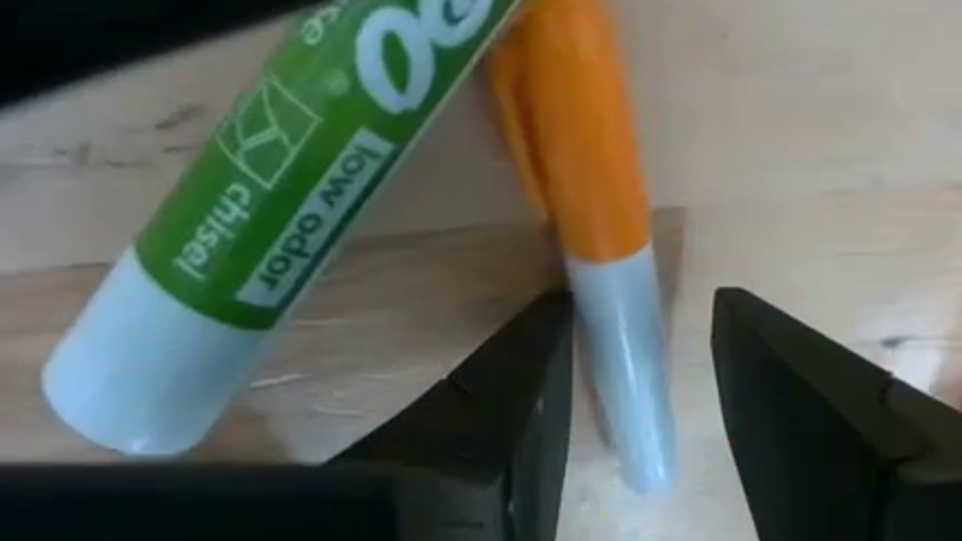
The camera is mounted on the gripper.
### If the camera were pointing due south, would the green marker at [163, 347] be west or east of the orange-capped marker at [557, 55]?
East.

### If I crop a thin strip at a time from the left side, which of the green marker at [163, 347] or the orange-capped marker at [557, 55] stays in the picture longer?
The orange-capped marker.

